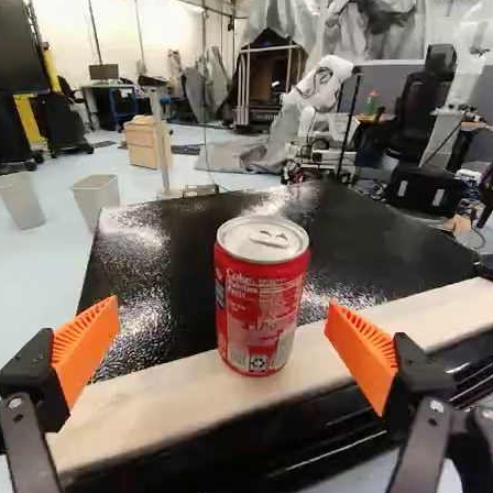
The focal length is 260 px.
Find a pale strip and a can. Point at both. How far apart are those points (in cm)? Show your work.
Pale strip: at (140, 411), depth: about 17.9 cm
Can: at (262, 251), depth: about 14.4 cm
Difference in the image plane: about 13.5 cm
Depth difference = 17.9 - 14.4 = 3.5 cm
Total distance = sqrt(difference in the image plane^2 + depth difference^2) = sqrt(13.5^2 + 3.5^2) = 13.9 cm
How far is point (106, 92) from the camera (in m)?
6.056
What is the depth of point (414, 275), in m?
0.290
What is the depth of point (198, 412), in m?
0.175
